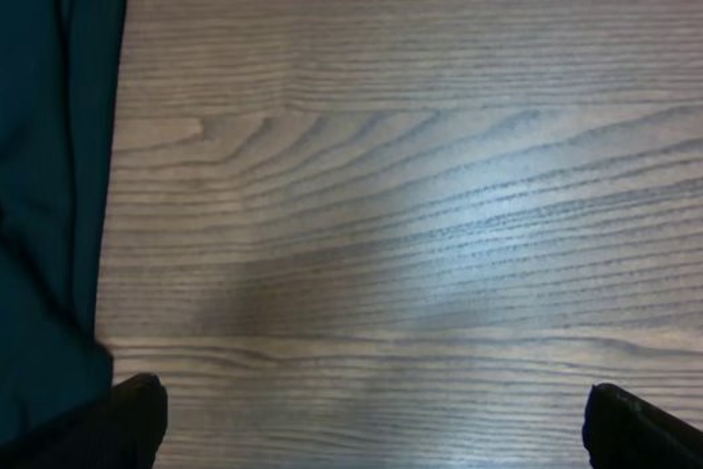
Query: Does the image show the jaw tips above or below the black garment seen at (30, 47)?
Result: below
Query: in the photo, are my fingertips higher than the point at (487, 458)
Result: yes
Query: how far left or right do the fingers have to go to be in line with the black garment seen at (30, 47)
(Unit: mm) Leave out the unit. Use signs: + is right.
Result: -189
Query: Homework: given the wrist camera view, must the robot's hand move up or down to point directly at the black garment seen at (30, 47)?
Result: up
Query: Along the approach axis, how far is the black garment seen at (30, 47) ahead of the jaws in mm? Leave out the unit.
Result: 188
